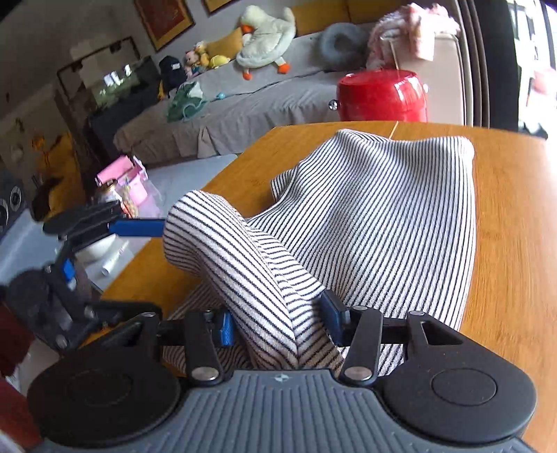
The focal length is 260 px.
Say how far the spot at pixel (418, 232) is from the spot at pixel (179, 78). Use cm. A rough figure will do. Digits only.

267

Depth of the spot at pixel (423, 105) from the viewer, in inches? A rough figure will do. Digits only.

22

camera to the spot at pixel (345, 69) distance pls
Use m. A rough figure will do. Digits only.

1.22

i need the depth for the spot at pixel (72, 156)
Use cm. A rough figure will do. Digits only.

185

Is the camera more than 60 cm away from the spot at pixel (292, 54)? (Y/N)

Y

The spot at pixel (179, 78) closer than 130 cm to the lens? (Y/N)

N

